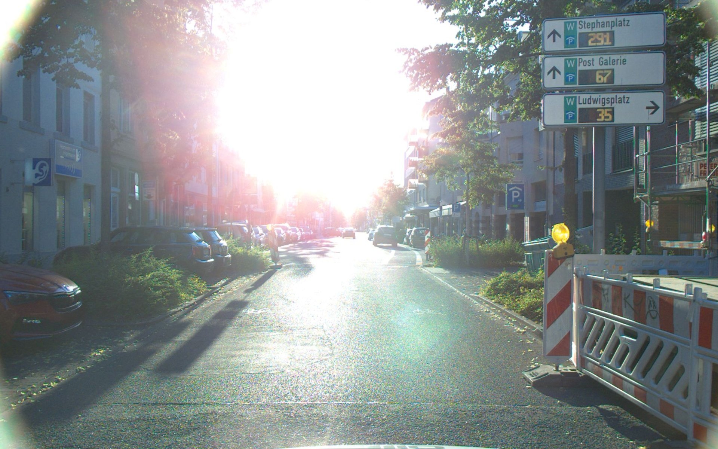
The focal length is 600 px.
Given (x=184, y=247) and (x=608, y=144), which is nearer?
(x=184, y=247)

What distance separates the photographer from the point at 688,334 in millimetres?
4271

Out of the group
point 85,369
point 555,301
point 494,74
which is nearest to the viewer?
point 555,301

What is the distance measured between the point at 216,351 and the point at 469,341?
3337mm

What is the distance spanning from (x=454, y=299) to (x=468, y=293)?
91 centimetres

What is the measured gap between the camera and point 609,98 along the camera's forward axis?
30.6 ft

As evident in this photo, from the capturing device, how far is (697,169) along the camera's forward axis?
618 inches

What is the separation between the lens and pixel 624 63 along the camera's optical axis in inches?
366

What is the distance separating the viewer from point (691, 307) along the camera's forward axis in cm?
420

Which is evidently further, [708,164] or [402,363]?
[708,164]

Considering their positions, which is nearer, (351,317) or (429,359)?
(429,359)

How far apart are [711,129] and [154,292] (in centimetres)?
1199

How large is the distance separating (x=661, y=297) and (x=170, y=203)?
32.3m

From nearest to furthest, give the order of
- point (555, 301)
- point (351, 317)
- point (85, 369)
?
point (555, 301)
point (85, 369)
point (351, 317)

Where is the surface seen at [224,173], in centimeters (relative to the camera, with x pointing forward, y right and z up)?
(4864, -1132, 363)

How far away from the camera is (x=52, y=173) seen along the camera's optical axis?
18.2 metres

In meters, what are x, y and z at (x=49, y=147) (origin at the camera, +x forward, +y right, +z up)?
(20.17, -10.54, 2.32)

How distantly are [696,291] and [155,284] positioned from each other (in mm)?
8350

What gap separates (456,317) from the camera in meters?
10.1

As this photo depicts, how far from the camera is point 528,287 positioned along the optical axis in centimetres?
1161

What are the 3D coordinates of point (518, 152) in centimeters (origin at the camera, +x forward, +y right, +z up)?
(3526, 898, 381)

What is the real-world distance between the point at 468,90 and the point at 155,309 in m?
8.46

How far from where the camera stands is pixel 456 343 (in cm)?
798
